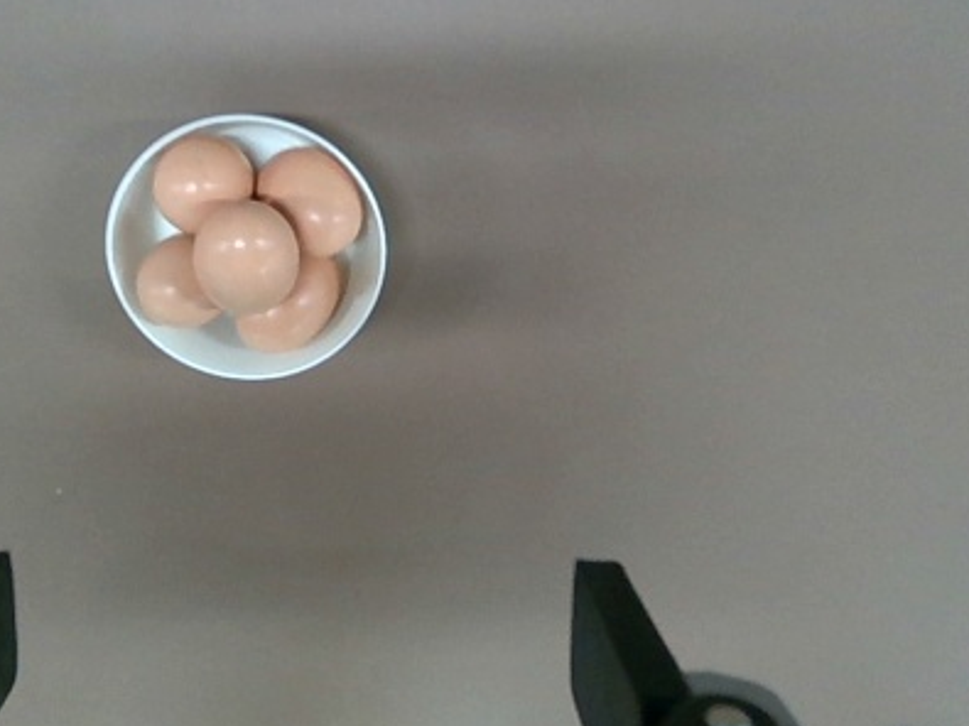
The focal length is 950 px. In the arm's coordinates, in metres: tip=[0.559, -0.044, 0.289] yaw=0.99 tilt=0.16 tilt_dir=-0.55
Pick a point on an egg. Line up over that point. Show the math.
Egg: at (305, 182)
Going straight down, the gripper lands at: (328, 218)
Error right in the image ≈ -0.009 m
Error up in the image ≈ 0.013 m
Image right, in the arm's axes = (cos(yaw), sin(yaw)) = (cos(0.99), sin(0.99)) = (0.549, 0.836)
Image up, in the arm's axes = (-sin(yaw), cos(yaw)) = (-0.836, 0.549)
Move = error right * image right + error up * image up = -0.009 * (0.549, 0.836) + 0.013 * (-0.836, 0.549) = (-0.016, 0.000) m
Target = tip + move = (0.559, -0.044) + (-0.016, 0.000) = (0.543, -0.044) m
Length of the move = sqrt((-0.016)^2 + 0.000^2) = 0.016 m
Already lined up (within 0.02 m)? 0.016 < 0.02, so yes
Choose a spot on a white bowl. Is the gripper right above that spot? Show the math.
White bowl: at (214, 351)
Going straight down, the gripper lands at: (328, 218)
Error right in the image ≈ -0.053 m
Error up in the image ≈ -0.066 m
Image right, in the arm's axes = (cos(yaw), sin(yaw)) = (cos(0.99), sin(0.99)) = (0.549, 0.836)
Image up, in the arm's axes = (-sin(yaw), cos(yaw)) = (-0.836, 0.549)
Move = error right * image right + error up * image up = -0.053 * (0.549, 0.836) + (-0.066) * (-0.836, 0.549) = (0.026, -0.081) m
Target = tip + move = (0.559, -0.044) + (0.026, -0.081) = (0.585, -0.125) m
Length of the move = sqrt(0.026^2 + (-0.081)^2) = 0.085 m
Lined up (within 0.02 m)? 0.085 >= 0.02, so no
